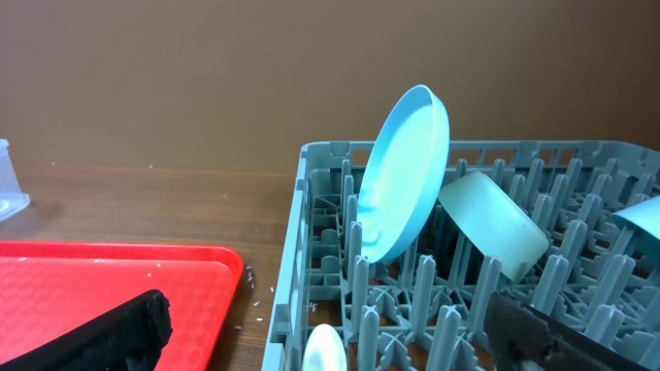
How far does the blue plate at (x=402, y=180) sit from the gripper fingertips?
11.2 in.
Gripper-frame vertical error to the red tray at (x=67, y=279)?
Down 7.1 in.
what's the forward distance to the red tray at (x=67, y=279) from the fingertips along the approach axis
8.7 in.
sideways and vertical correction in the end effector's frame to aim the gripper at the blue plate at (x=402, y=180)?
Right 3.2 in, down 3.0 in.
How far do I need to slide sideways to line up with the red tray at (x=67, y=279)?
Left 11.6 in.
